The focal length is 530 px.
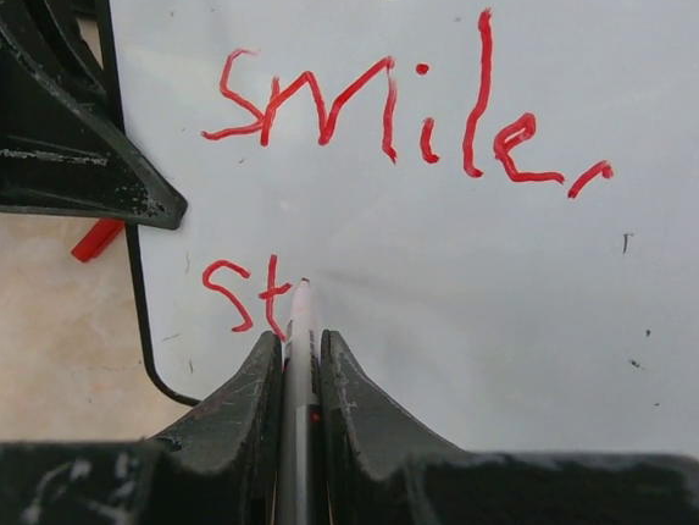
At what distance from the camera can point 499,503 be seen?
1.27 inches

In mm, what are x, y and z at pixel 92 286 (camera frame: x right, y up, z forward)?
(-164, -15, 326)

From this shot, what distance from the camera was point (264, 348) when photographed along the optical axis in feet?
0.393

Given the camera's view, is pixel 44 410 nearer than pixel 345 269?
No

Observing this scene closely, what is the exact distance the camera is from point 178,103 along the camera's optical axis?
19.6cm

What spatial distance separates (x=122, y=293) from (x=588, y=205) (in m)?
0.267

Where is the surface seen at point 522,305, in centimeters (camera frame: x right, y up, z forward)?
(6.3, -1.6, 19.6)

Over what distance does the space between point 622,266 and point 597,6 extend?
8.2 centimetres

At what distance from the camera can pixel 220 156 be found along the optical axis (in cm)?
20.1

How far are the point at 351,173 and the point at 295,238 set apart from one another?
36 millimetres

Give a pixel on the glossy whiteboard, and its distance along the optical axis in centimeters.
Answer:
(558, 338), 19.9 centimeters

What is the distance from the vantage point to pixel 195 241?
0.729 ft

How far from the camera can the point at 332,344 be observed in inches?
4.95

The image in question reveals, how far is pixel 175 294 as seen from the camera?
23.9cm

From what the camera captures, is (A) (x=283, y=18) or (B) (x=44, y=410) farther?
(B) (x=44, y=410)

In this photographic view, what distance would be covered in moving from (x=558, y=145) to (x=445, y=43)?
0.155 ft

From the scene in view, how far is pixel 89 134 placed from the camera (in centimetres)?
19.3

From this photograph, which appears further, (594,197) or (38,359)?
(38,359)
